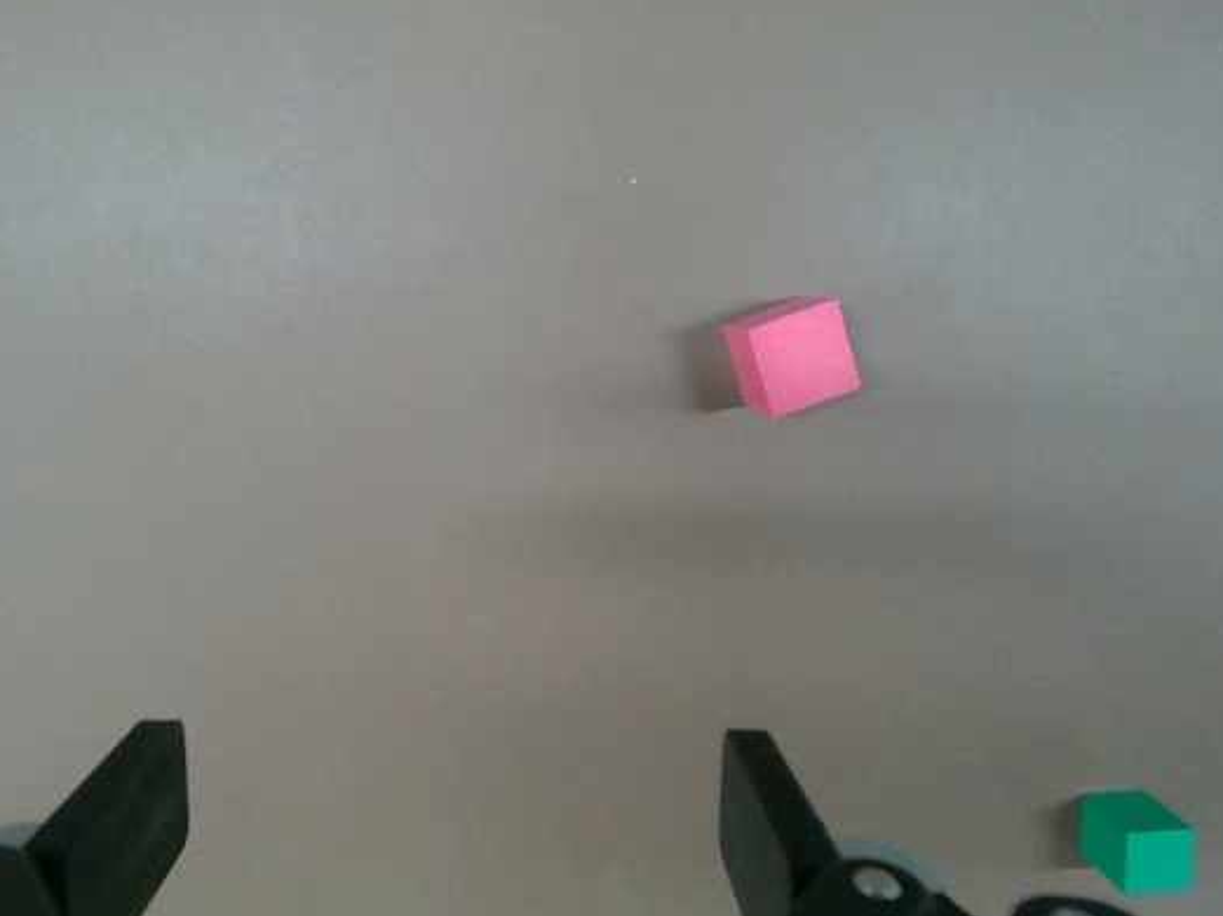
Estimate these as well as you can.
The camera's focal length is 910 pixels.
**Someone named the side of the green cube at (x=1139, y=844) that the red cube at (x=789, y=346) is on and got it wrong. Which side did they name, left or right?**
right

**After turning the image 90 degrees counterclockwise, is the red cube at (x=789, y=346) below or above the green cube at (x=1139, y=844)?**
below

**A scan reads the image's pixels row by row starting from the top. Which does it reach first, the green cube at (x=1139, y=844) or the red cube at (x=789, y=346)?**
the red cube

